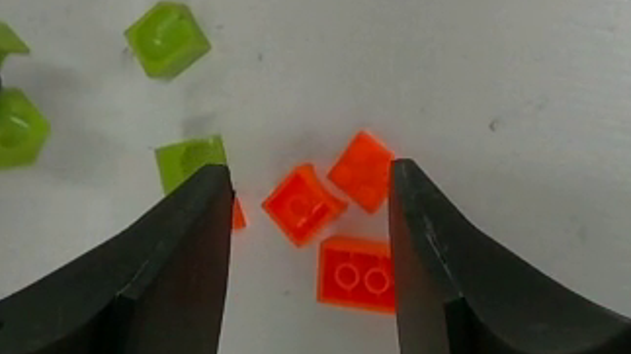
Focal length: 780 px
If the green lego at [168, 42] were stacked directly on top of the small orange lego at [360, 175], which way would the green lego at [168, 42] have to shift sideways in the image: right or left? Right.
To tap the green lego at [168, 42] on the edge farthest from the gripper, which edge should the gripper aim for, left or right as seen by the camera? Left.
